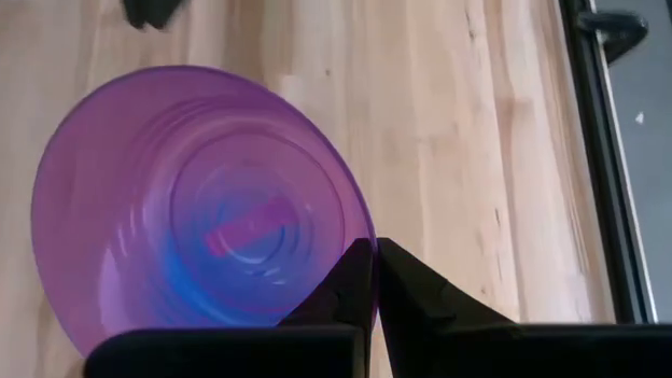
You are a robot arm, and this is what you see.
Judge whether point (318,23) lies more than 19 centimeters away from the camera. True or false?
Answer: true
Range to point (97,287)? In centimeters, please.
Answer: 13.5 centimeters from the camera.
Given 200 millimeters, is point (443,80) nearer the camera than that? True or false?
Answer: false
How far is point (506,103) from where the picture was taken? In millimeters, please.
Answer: It's about 367 millimeters away.
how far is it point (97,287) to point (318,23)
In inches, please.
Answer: Close to 12.8 inches.
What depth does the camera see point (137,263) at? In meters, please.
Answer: I'd say 0.144 meters.
